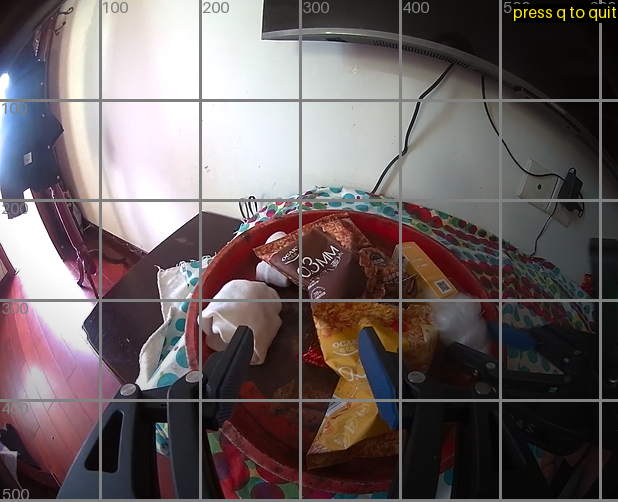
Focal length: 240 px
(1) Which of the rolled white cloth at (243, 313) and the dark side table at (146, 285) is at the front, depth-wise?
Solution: The rolled white cloth
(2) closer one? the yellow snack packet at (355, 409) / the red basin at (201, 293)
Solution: The yellow snack packet
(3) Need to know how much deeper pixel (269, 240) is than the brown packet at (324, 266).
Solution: 5.6 cm
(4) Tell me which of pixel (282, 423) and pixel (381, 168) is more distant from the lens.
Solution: Pixel (381, 168)
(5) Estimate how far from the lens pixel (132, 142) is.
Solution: 61.4 cm
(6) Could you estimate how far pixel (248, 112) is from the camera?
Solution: 43.4 cm
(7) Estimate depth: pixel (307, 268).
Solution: 20.4 cm
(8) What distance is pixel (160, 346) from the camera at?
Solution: 29.4 cm
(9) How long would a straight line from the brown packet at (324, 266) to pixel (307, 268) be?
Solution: 1.5 cm
